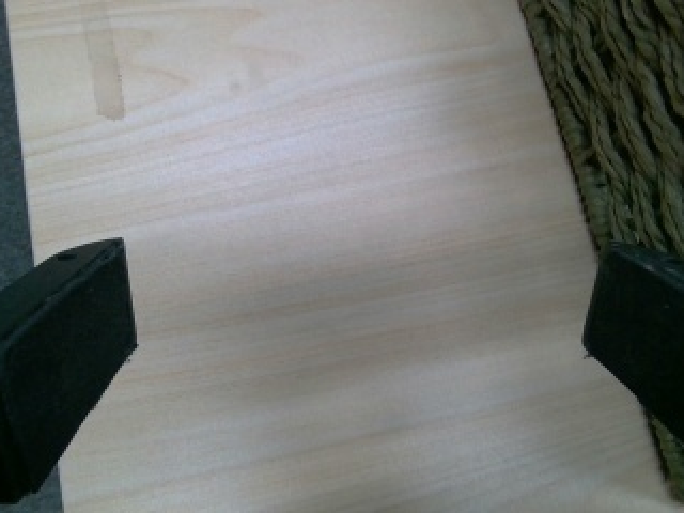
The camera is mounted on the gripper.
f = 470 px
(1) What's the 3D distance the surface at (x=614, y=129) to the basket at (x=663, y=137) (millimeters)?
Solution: Around 18 mm.
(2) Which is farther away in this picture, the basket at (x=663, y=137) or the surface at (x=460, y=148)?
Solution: The surface at (x=460, y=148).
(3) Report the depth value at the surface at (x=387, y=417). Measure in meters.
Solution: Around 0.15 m.
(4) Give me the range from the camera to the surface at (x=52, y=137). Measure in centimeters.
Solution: Around 15 cm.
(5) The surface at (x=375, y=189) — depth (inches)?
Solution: Around 6 in.
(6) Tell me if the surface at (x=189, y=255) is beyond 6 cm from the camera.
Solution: Yep.
